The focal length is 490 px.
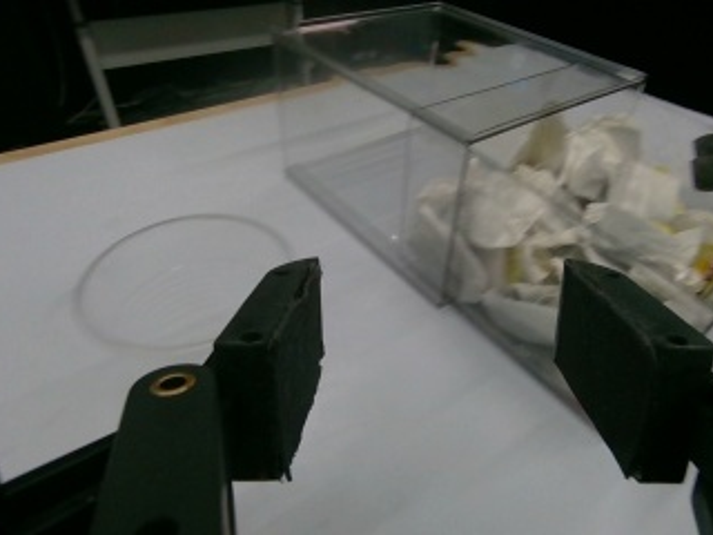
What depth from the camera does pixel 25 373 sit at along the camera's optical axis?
25.7 centimetres

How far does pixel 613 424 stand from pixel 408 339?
0.645 ft

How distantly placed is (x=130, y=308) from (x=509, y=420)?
219 millimetres

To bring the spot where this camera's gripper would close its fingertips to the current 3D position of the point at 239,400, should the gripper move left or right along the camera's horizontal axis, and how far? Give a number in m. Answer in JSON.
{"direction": "left", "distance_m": 0.036}

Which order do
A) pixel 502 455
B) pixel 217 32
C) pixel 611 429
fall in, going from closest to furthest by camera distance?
pixel 611 429, pixel 502 455, pixel 217 32

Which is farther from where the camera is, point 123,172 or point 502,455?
point 123,172

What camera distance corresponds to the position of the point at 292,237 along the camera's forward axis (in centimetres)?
34.1

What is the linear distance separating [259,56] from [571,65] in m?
2.032

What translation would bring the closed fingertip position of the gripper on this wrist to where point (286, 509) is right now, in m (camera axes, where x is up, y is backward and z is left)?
(-0.094, -0.093, 0.048)

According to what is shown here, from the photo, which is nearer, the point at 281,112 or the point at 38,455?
the point at 38,455

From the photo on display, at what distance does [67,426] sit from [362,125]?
216 millimetres

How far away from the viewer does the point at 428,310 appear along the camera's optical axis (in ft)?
0.946

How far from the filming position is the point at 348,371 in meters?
0.257

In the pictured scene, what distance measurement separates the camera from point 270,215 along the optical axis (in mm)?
360

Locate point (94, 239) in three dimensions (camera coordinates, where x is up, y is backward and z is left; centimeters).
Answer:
(1.9, -33.6, 17.4)

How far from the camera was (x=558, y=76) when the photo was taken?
303 mm

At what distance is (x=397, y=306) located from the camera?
29.2 centimetres

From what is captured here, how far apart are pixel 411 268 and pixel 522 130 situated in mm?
107

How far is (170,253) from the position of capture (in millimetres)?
327

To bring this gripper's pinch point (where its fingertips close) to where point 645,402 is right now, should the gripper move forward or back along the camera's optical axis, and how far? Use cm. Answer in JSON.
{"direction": "back", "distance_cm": 4.4}

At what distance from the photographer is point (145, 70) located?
6.363 feet

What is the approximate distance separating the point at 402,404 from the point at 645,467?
17.7cm

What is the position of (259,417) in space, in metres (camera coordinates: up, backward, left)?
(-0.022, -0.074, 0.014)

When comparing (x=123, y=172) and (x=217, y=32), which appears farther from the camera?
(x=217, y=32)

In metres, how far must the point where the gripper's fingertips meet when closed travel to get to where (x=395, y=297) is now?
0.185

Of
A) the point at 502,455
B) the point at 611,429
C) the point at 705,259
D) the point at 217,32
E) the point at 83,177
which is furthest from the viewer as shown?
the point at 217,32

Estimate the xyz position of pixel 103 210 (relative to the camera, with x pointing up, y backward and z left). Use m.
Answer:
(0.041, -0.363, 0.181)
